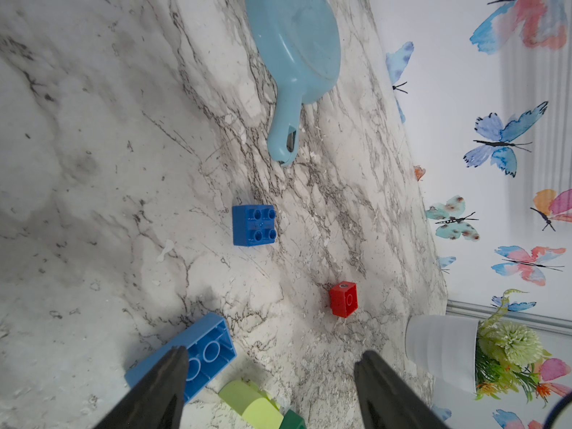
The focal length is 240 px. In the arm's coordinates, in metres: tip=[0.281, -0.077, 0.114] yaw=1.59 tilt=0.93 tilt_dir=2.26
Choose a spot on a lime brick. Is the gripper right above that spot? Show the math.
Lime brick: at (250, 402)
Going straight down, the gripper lands at: (161, 307)
Error right in the image ≈ 0.054 m
Error up in the image ≈ -0.070 m
Image right, in the arm's axes = (cos(yaw), sin(yaw)) = (cos(1.59), sin(1.59)) = (-0.019, 1.000)
Image up, in the arm's axes = (-sin(yaw), cos(yaw)) = (-1.000, -0.019)
Move = error right × image right + error up × image up = 0.054 × (-0.019, 1.000) + (-0.070) × (-1.000, -0.019) = (0.069, 0.055) m
New position = tip + move = (0.281, -0.077) + (0.069, 0.055) = (0.350, -0.022) m
Length of the move = √(0.069² + 0.055²) = 0.088 m
Lined up (within 0.02 m)? 0.088 ≥ 0.02, so no
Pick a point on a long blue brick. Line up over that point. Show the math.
Long blue brick: at (205, 349)
Going straight down, the gripper lands at: (161, 307)
Error right in the image ≈ 0.020 m
Error up in the image ≈ -0.026 m
Image right, in the arm's axes = (cos(yaw), sin(yaw)) = (cos(1.59), sin(1.59)) = (-0.019, 1.000)
Image up, in the arm's axes = (-sin(yaw), cos(yaw)) = (-1.000, -0.019)
Move = error right × image right + error up × image up = 0.020 × (-0.019, 1.000) + (-0.026) × (-1.000, -0.019) = (0.026, 0.020) m
New position = tip + move = (0.281, -0.077) + (0.026, 0.020) = (0.307, -0.057) m
Length of the move = √(0.026² + 0.020²) = 0.033 m
Lined up before moving (within 0.02 m)? 0.033 ≥ 0.02, so no
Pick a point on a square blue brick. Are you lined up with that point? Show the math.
Square blue brick: at (253, 225)
Going straight down, the gripper lands at: (161, 307)
Error right in the image ≈ 0.064 m
Error up in the image ≈ 0.053 m
Image right, in the arm's axes = (cos(yaw), sin(yaw)) = (cos(1.59), sin(1.59)) = (-0.019, 1.000)
Image up, in the arm's axes = (-sin(yaw), cos(yaw)) = (-1.000, -0.019)
Move = error right × image right + error up × image up = 0.064 × (-0.019, 1.000) + 0.053 × (-1.000, -0.019) = (-0.054, 0.063) m
New position = tip + move = (0.281, -0.077) + (-0.054, 0.063) = (0.227, -0.014) m
Length of the move = √((-0.054)² + 0.063²) = 0.083 m
Lined up (within 0.02 m)? 0.083 ≥ 0.02, so no
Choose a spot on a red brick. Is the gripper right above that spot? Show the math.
Red brick: at (343, 299)
Going straight down, the gripper lands at: (161, 307)
Error right in the image ≈ 0.204 m
Error up in the image ≈ -0.026 m (measured in the arm's xy plane; from this camera angle, the point appears above the landing spot)
Image right, in the arm's axes = (cos(yaw), sin(yaw)) = (cos(1.59), sin(1.59)) = (-0.019, 1.000)
Image up, in the arm's axes = (-sin(yaw), cos(yaw)) = (-1.000, -0.019)
Move = error right × image right + error up × image up = 0.204 × (-0.019, 1.000) + (-0.026) × (-1.000, -0.019) = (0.022, 0.204) m
New position = tip + move = (0.281, -0.077) + (0.022, 0.204) = (0.303, 0.127) m
Length of the move = √(0.022² + 0.204²) = 0.205 m
Lined up (within 0.02 m)? 0.205 ≥ 0.02, so no
